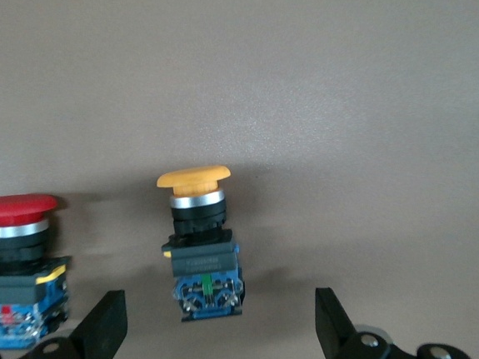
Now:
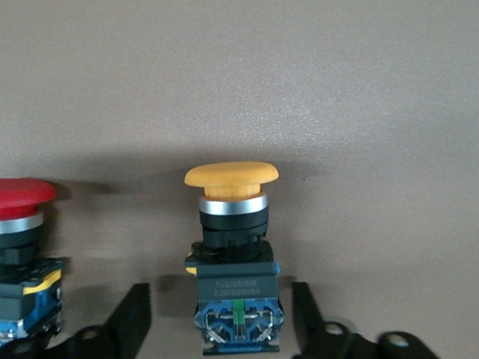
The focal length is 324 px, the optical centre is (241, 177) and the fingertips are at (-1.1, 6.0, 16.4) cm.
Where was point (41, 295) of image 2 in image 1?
[50, 285]
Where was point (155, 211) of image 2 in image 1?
[138, 212]
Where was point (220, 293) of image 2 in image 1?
[190, 270]
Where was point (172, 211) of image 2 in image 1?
[151, 211]
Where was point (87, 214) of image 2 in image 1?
[83, 219]
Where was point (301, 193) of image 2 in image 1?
[256, 188]
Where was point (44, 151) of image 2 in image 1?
[45, 170]
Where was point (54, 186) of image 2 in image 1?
[55, 198]
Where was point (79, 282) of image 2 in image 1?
[81, 276]
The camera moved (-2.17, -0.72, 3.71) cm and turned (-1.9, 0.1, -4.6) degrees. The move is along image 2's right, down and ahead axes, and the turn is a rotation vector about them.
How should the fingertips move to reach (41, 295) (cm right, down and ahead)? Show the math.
In image 1: (50, 285)
Lens distortion: small
Corrected for the turn = (50, 285) rotated by (1.9, -0.1, 4.6) degrees = (44, 258)
Disparity in y = 258 − 295 = -37 px
Pixels from centre = 258 − 177 = 81 px
Depth = (focal length × move down − pixels from centre × move ahead) ÷ disparity = (324 × (-0.72) − 81 × 3.71) ÷ (-37) = (-233.28 − 300.51) ÷ (-37) = -533.79 ÷ (-37) = 14.4 cm
Right of the camera = (x − centre x) × depth ÷ focal length = (41 − 241) × 14.4 ÷ 324 = -8.9 cm
Down from the camera = (y − centre y) × depth ÷ focal length = (295 − 177) × 14.4 ÷ 324 = 5.2 cm
From the fingertips = (right, down, depth) − fingertips = (-8.9, 5.2, 14.4) − (-1.1, 6.0, 16.4) = (-7.8, -0.8, -2.0) cm
Would closing now pinch that exact spot? no
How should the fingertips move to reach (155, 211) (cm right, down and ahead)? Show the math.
In image 1: (138, 212)
Lens distortion: small
Corrected for the turn = (138, 212) rotated by (1.9, -0.1, 4.6) degrees = (136, 193)
Disparity in x = 136 − 155 = -19 px
Pixels from centre = 136 − 241 = -105 px
Depth = (focal length × move right − pixels from centre × move ahead) ÷ disparity = (324 × (-2.17) − (-105) × 3.71) ÷ (-19) = (-703.08 − (-389.55)) ÷ (-19) = -313.53 ÷ (-19) = 16.5 cm
Right of the camera = (x − centre x) × depth ÷ focal length = (155 − 241) × 16.5 ÷ 324 = -4.4 cm
Down from the camera = (y − centre y) × depth ÷ focal length = (211 − 177) × 16.5 ÷ 324 = 1.7 cm
From the fingertips = (right, down, depth) − fingertips = (-4.4, 1.7, 16.5) − (-1.1, 6.0, 16.4) = (-3.3, -4.3, 0.1) cm
Would closing now pinch that exact spot? no
